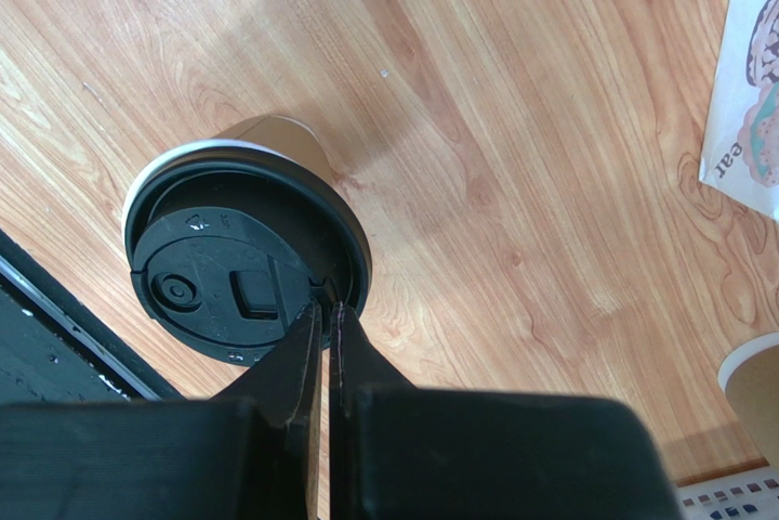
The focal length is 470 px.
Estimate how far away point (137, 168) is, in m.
0.269
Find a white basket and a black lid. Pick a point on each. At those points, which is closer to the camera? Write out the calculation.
White basket: at (748, 495), depth ~ 32.6 cm
Black lid: at (248, 243), depth ~ 14.2 cm
Compare the depths: 14.2 < 32.6
Answer: black lid
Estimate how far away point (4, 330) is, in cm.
34.0
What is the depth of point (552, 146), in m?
0.243
